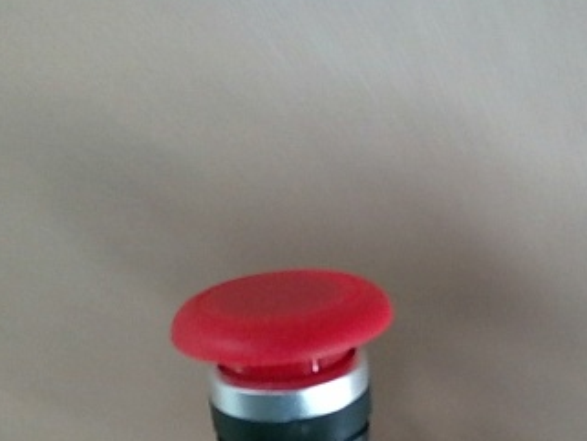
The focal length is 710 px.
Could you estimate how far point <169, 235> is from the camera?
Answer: 19.9 cm.
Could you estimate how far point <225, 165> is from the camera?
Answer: 19.4 cm.
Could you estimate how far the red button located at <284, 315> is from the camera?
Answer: 12.9 cm.
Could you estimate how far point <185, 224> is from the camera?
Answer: 19.8 cm.
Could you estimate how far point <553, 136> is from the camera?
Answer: 17.8 cm.
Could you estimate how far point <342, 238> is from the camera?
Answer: 19.1 cm.
